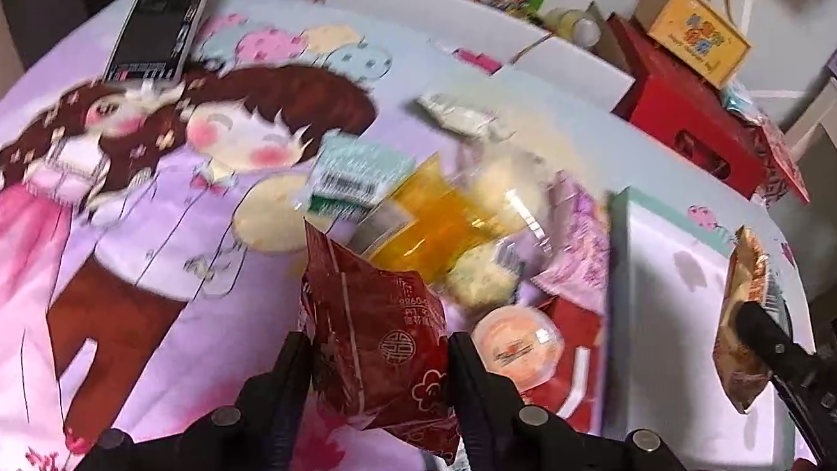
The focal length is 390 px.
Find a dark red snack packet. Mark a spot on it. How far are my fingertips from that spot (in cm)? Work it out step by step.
Where the fingertips would meet: pixel (373, 345), depth: about 13.1 cm
Dark red snack packet: pixel (377, 340), depth: about 10.6 cm
Ahead = object depth - fingertip depth = 10.6 - 13.1 = -2.5 cm
Right of the fingertips: about 0.1 cm
Down from the fingertips: about -0.8 cm
Distance = sqrt(ahead^2 + right^2 + down^2) = sqrt((-2.5)^2 + 0.1^2 + (-0.8)^2) = 2.6 cm
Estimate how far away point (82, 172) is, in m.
0.232
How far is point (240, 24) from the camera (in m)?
0.348
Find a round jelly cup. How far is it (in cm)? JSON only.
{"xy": [514, 347], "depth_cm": 19.8}
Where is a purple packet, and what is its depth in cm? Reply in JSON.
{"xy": [578, 238], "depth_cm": 24.1}
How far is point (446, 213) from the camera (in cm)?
19.8
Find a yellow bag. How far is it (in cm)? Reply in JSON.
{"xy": [441, 225], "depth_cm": 19.8}
